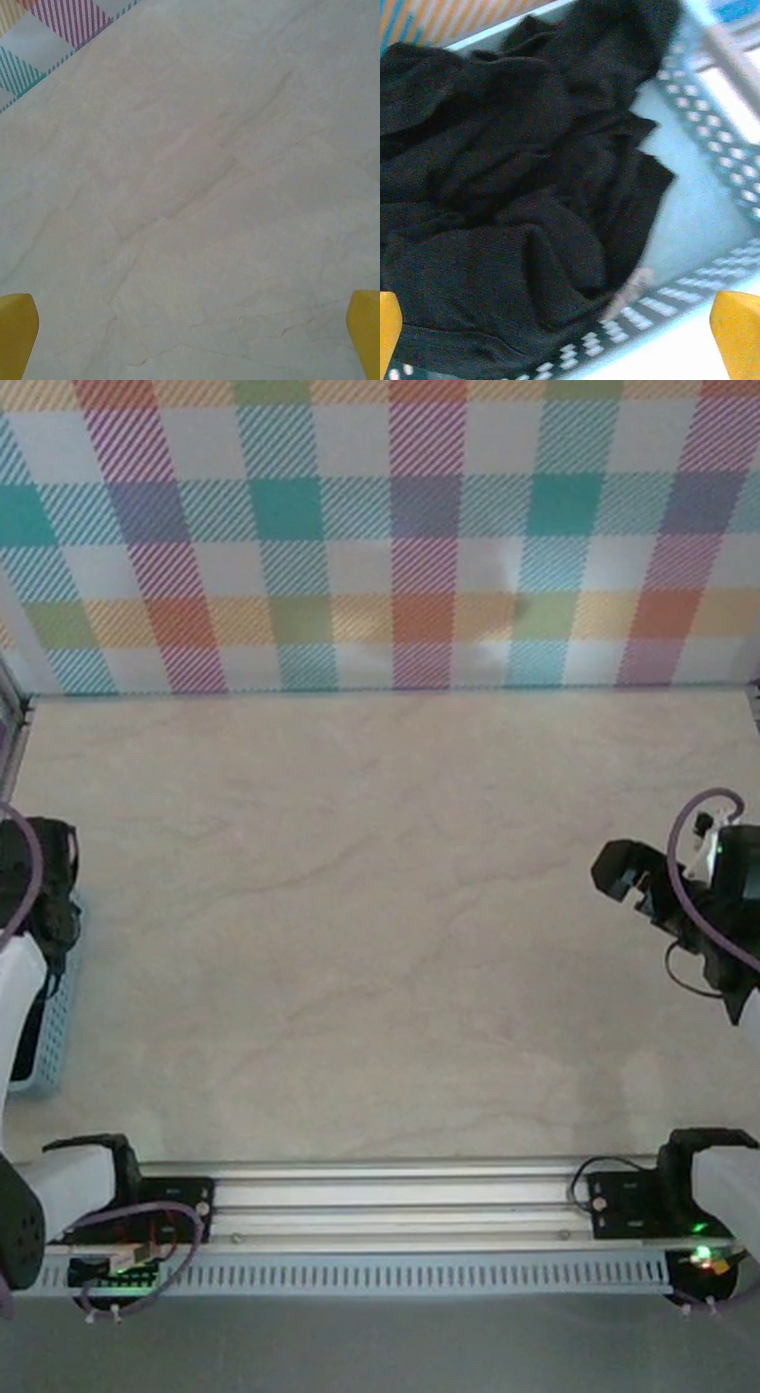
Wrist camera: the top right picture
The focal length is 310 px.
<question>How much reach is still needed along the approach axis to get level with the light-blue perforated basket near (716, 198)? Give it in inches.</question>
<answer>Roughly 5.8 in.</answer>
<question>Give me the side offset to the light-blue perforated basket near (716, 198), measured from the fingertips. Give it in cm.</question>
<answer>12.8 cm to the right.</answer>
